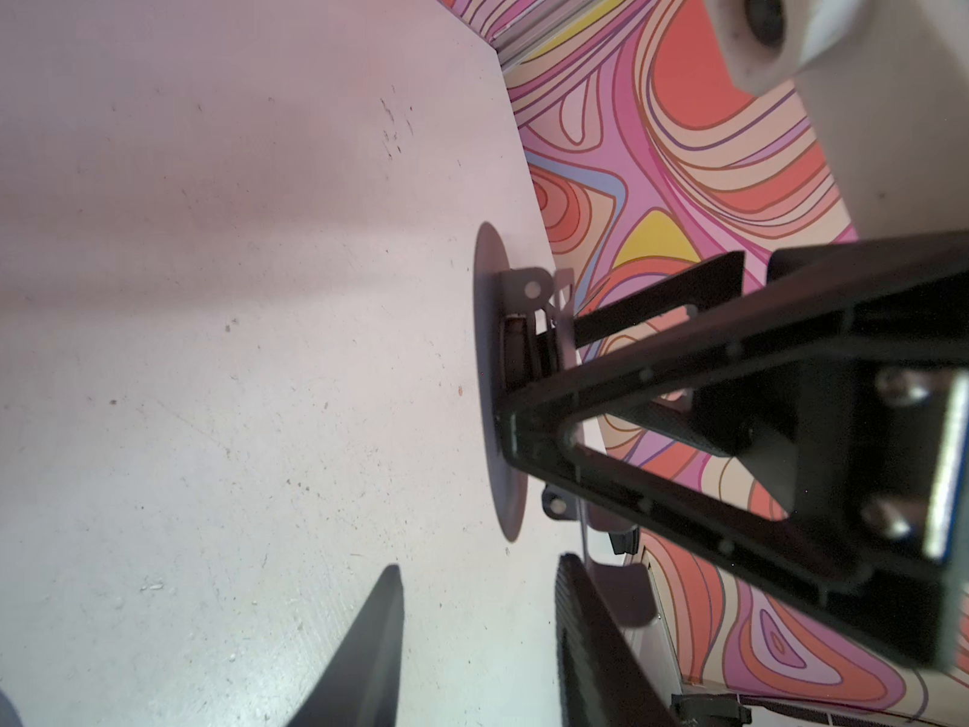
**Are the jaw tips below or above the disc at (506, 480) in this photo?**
below

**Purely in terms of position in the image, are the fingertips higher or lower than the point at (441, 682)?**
higher

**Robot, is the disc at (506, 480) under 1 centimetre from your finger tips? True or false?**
false

